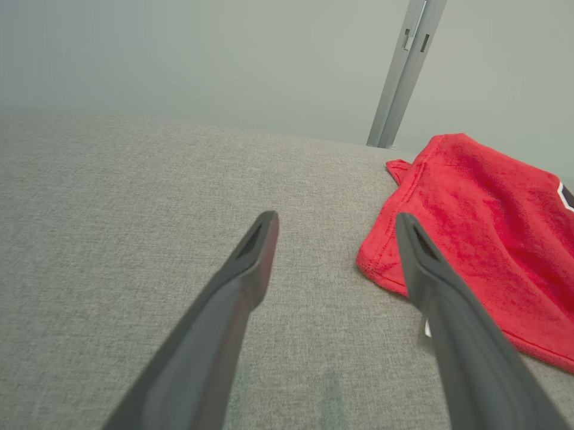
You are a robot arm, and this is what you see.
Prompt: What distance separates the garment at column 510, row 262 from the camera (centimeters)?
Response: 19.5 cm

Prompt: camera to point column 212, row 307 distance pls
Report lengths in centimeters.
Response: 7.2 cm

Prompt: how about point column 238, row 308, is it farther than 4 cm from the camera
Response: yes

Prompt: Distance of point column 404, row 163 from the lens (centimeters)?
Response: 34.2 cm

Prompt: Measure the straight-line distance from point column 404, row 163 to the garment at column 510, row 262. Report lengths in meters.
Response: 0.179 m

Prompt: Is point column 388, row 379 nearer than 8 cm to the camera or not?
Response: no

